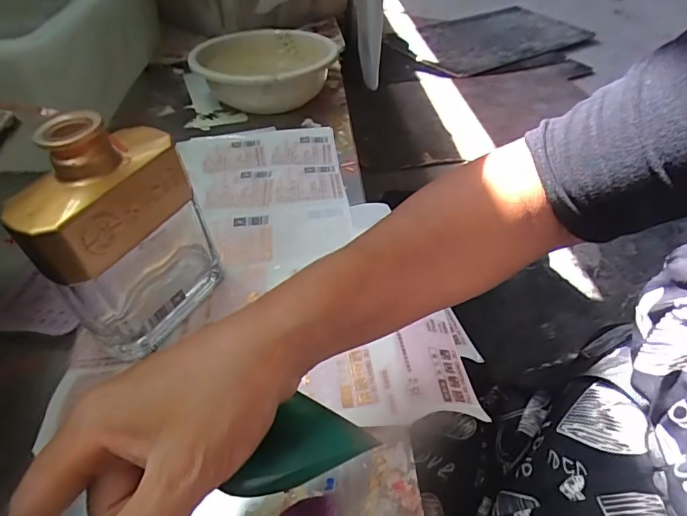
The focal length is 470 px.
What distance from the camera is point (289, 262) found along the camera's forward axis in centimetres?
42.8

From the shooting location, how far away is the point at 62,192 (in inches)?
11.06

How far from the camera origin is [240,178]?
511 millimetres

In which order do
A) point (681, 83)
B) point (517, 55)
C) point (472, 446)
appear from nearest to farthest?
1. point (681, 83)
2. point (472, 446)
3. point (517, 55)

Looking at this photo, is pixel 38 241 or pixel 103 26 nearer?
pixel 38 241

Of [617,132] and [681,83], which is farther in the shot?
[617,132]

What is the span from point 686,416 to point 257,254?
33.9 centimetres

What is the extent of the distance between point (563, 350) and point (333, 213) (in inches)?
27.53

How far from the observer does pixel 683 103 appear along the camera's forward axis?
0.218 meters

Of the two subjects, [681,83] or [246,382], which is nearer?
[246,382]

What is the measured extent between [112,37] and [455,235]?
1.750 ft

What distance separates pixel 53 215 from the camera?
0.890 feet

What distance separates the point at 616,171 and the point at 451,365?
0.180 metres

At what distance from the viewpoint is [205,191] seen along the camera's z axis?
0.488m

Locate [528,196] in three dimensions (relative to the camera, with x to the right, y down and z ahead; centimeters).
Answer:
(11.4, -3.8, 28.4)

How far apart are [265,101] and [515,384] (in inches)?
17.67

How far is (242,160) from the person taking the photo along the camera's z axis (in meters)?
0.540

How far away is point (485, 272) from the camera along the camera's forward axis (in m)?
0.287

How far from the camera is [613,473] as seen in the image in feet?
0.856

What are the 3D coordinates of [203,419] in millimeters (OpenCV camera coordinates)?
(-52, 60, 176)

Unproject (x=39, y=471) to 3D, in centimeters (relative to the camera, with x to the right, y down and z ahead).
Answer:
(-11.5, 8.1, 18.1)

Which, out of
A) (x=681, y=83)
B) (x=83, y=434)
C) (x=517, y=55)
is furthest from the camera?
(x=517, y=55)

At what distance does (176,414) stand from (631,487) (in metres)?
0.243
